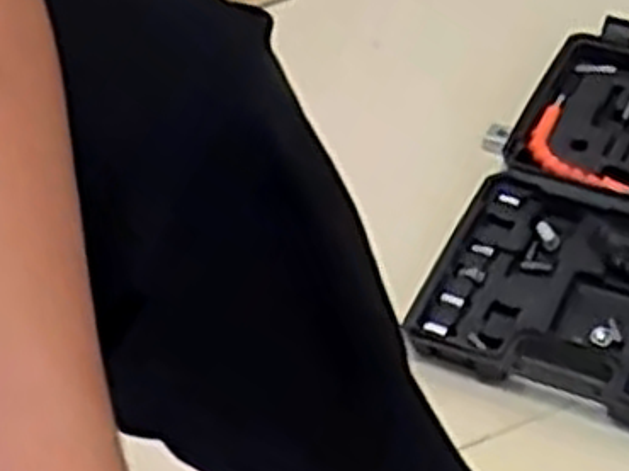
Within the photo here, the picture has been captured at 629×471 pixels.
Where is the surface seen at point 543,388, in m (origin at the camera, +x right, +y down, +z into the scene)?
(0.164, 0.110, 0.818)

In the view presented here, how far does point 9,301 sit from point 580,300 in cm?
69.5

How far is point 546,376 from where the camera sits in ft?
2.691

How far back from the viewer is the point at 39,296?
231mm

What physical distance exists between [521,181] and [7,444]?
762 mm

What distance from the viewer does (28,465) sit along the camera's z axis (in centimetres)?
21.6

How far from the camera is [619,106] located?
99.5 cm

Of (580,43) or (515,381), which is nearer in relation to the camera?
(515,381)

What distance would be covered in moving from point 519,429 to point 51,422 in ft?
2.156

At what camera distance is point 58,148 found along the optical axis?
0.253m

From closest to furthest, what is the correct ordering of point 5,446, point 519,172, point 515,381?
point 5,446 → point 515,381 → point 519,172

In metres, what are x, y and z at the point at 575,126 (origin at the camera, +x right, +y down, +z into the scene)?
(0.227, -0.095, 0.985)

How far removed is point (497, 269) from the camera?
2.931 feet

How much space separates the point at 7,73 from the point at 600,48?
0.860 metres

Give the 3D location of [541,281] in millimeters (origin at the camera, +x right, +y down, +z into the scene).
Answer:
(177, 36, 887)

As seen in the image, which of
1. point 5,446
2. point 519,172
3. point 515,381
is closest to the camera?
point 5,446

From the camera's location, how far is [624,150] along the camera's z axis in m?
0.957

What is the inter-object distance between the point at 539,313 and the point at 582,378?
6.7 centimetres

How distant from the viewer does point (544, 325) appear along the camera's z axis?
2.789ft

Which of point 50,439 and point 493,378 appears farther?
point 493,378

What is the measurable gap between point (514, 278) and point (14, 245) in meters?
0.688

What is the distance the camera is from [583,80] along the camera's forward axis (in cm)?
103.1
